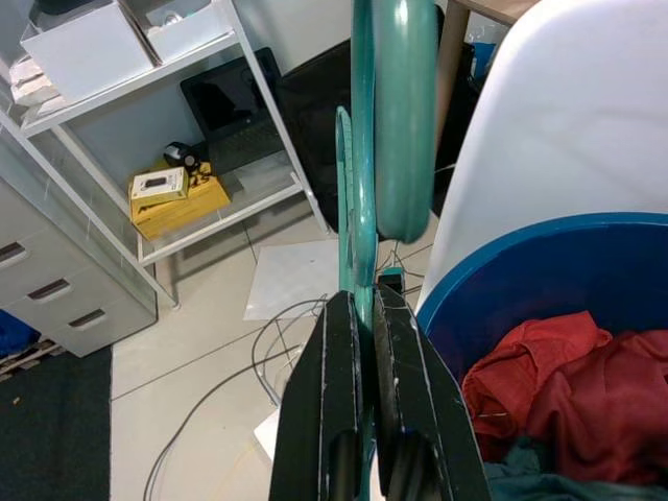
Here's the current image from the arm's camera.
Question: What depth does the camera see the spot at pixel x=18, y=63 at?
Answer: 89.4 cm

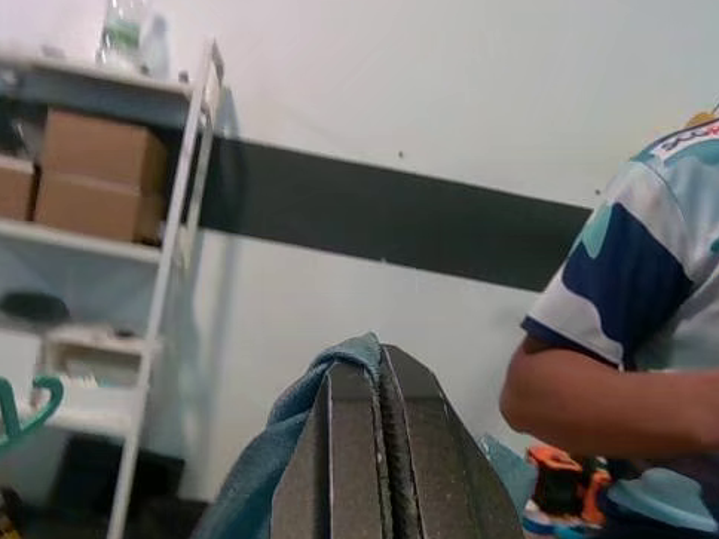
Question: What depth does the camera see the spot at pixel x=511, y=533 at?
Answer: 7.1 cm

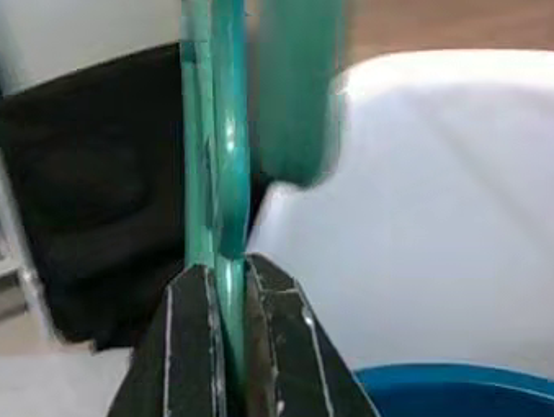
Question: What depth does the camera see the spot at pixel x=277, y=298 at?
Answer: 8.7 cm

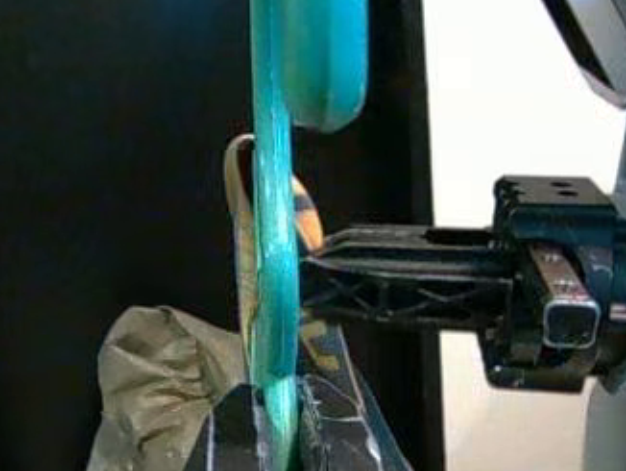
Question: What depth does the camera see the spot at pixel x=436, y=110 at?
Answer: 118.5 cm

